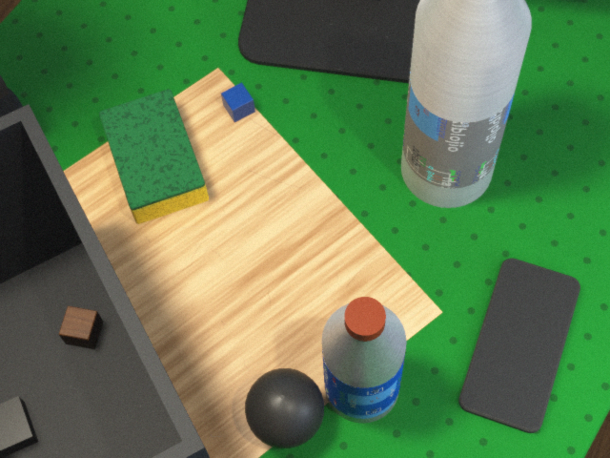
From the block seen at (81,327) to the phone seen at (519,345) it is 15.2 in.
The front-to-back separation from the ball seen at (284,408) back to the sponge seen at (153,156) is 5.4 in.
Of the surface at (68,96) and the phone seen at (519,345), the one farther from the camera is the surface at (68,96).
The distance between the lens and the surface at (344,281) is 37.5 in.
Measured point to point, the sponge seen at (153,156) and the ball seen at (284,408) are 11.1 in apart.
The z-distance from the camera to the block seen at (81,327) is 35.8 in.
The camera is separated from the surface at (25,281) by 37.8 in.
